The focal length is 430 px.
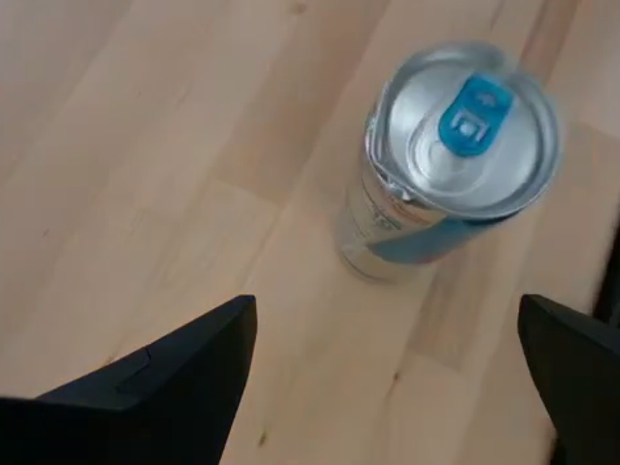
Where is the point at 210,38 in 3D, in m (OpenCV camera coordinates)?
(-0.061, -0.120, 0.269)

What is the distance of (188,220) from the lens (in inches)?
9.45

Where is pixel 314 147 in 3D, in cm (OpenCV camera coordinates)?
(0.3, -5.0, 25.3)

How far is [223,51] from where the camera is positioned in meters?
0.266

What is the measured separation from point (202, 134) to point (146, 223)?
0.060 m

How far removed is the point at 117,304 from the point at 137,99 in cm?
11.9

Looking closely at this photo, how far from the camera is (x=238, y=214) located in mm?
242

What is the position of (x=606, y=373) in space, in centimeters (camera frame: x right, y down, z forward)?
(5.2, 2.5, 7.0)

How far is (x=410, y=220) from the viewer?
120 millimetres

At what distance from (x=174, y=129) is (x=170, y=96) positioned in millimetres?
22

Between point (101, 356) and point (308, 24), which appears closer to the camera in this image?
point (101, 356)

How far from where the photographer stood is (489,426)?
218mm

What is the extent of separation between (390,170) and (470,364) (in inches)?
6.29

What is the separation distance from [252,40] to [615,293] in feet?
0.873

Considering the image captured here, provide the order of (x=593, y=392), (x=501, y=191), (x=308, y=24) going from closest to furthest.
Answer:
(x=593, y=392) < (x=501, y=191) < (x=308, y=24)

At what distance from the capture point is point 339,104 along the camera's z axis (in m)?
0.261

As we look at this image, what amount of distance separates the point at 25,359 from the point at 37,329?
1.5 cm

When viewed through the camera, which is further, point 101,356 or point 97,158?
point 97,158

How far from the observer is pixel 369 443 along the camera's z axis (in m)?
0.215

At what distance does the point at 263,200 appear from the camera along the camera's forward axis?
0.801 ft

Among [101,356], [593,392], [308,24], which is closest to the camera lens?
[593,392]

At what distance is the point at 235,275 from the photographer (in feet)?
0.766

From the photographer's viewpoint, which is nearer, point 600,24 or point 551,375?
point 551,375
